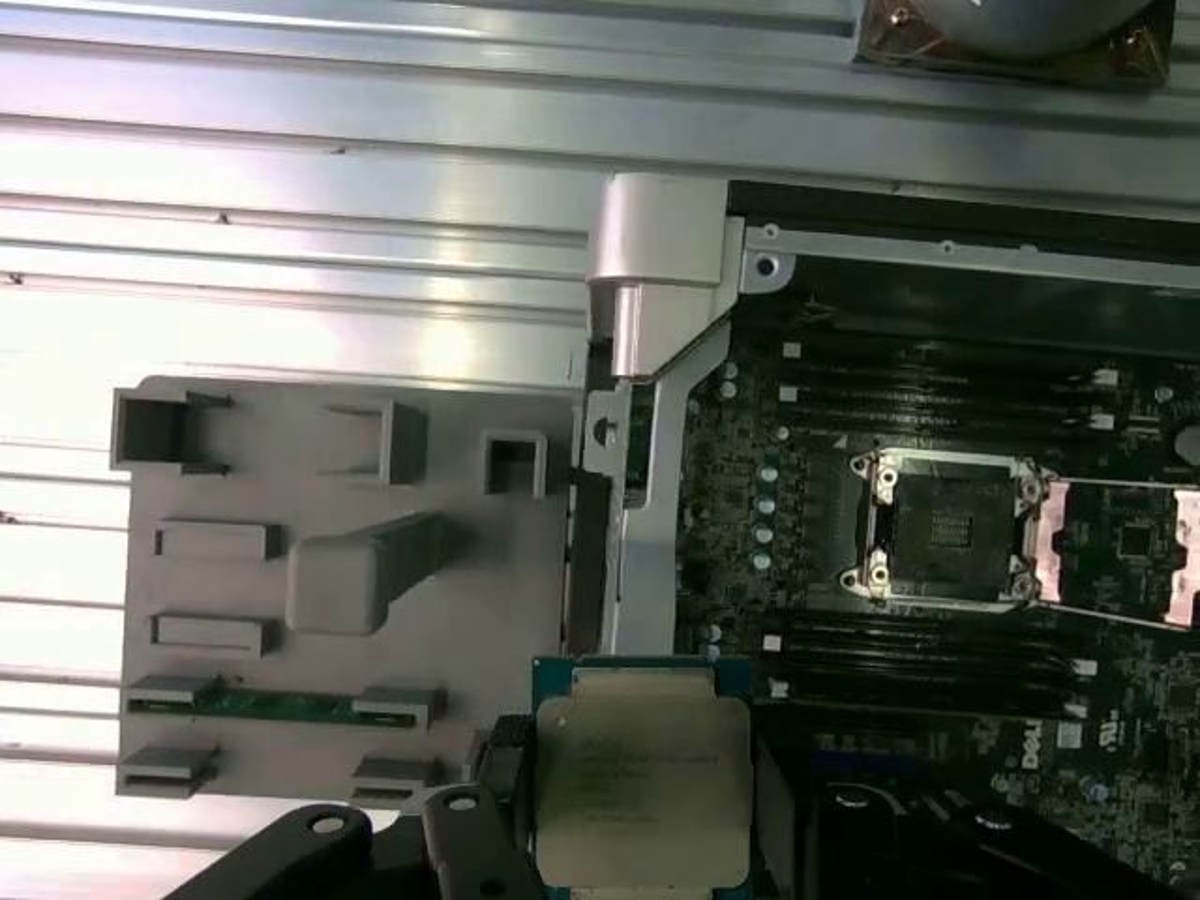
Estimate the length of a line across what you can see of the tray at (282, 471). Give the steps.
Real size ≈ 21.7 cm
Opposite edges: (126, 586), (561, 603)
Apparent size = √((561 − 126)² + (603 − 586)²) = 435 px
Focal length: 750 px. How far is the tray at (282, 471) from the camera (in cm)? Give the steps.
Distance from the camera = focal length × real size ÷ apparent size = 750 × 21.7 ÷ 435 = 37.4 cm
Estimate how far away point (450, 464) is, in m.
0.369
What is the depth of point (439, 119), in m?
0.375
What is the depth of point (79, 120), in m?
0.375
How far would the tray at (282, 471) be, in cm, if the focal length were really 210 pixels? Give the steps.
Distance from the camera = focal length × real size ÷ apparent size = 210 × 21.7 ÷ 435 = 10.5 cm
